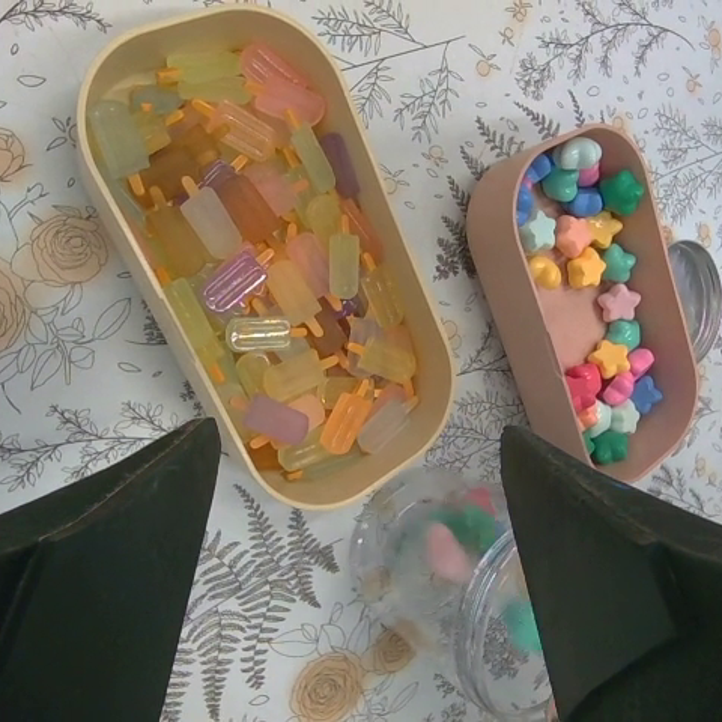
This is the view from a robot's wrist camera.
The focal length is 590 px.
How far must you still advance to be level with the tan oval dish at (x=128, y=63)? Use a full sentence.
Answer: The tan oval dish at (x=128, y=63) lies ahead of the gripper tips, along the gripper axis, by 13.3 centimetres.
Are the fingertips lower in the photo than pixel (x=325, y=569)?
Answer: No.
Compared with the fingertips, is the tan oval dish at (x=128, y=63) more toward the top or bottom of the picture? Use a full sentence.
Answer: The tan oval dish at (x=128, y=63) is closer to the top edge than the fingertips.
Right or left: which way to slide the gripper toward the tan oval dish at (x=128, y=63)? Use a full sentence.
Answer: The tan oval dish at (x=128, y=63) lies to the gripper's left.
